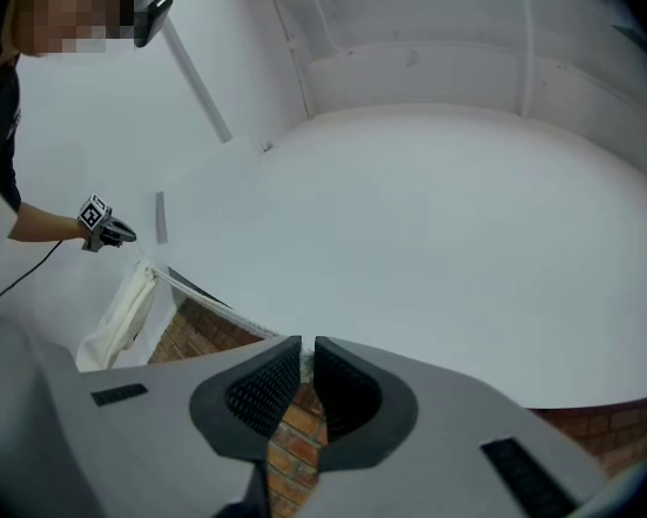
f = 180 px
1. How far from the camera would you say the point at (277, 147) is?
101.9 cm.
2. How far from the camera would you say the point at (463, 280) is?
28.4 cm.
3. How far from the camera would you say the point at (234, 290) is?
41.8 cm.
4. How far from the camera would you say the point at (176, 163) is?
63.0 cm.
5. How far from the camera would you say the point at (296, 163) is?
76.4 cm.
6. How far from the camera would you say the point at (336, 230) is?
44.4 cm.
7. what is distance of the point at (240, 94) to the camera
75.0 cm.
